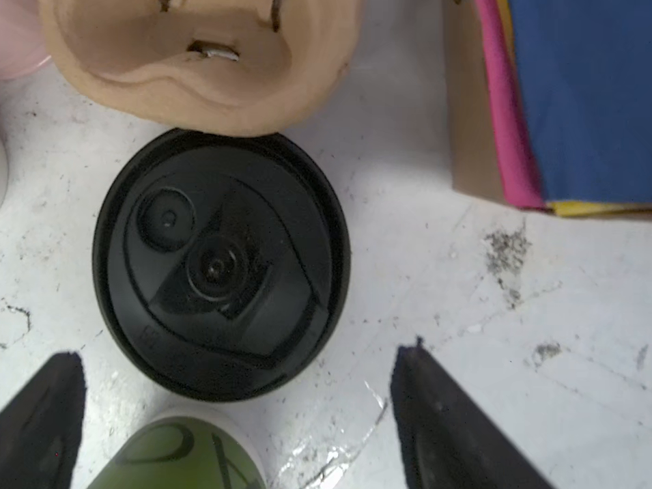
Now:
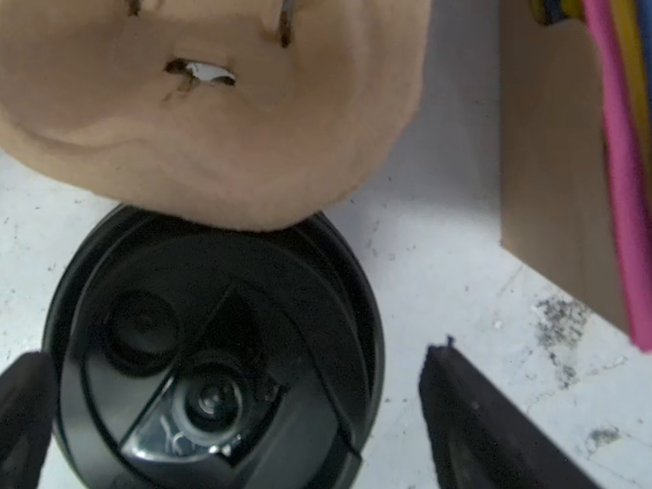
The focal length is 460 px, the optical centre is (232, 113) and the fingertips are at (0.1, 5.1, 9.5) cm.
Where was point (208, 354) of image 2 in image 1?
[214, 232]
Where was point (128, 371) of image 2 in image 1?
[157, 248]
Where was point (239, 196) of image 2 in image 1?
[235, 111]
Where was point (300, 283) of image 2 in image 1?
[279, 181]
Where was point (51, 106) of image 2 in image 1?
[107, 62]
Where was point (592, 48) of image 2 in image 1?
[476, 7]
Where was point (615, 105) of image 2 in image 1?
[491, 43]
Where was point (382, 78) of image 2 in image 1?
[330, 27]
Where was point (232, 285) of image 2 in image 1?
[231, 185]
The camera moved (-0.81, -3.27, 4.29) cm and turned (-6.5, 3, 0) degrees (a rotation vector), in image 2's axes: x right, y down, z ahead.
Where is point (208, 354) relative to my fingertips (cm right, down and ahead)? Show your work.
Match in image 1: (214, 232)
Lens distortion: small
Without the rotation = (214, 232) rotated by (6.5, -3, 0) degrees = (190, 178)
Shift in y = 178 - 354 = -176 px
Pixels from centre = 178 - 113 = 65 px
Depth = (focal length × move down - pixels from centre × move ahead) / shift = (460 × (-3.27) - 65 × 4.29) / (-176) = (-1504.2 - 278.85) / (-176) = -1783.05 / (-176) = 10.1 cm
Right of the camera ≈ -0.5 cm
Down from the camera ≈ 4.9 cm
From the fingertips = (right, down, depth) - fingertips = (-0.5, 4.9, 10.1) - (0.1, 5.1, 9.5) = (-0.6, -0.2, 0.6) cm
Is that point where the fingertips would close? maybe
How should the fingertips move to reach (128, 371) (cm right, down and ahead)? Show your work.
Match in image 1: (157, 248)
Lens distortion: small
Without the rotation = (157, 248) rotated by (6.5, -3, 0) degrees = (134, 194)
Shift in y = 194 - 371 = -177 px
Pixels from centre = 194 - 113 = 81 px
Depth = (focal length × move down - pixels from centre × move ahead) / shift = (460 × (-3.27) - 81 × 4.29) / (-177) = (-1504.2 - 347.49) / (-177) = -1851.69 / (-177) = 10.5 cm
Right of the camera ≈ -2.4 cm
Down from the camera ≈ 5.5 cm
From the fingertips = (right, down, depth) - fingertips = (-2.4, 5.5, 10.5) - (0.1, 5.1, 9.5) = (-2.5, 0.4, 1.0) cm
Is that point where the fingertips would close? maybe
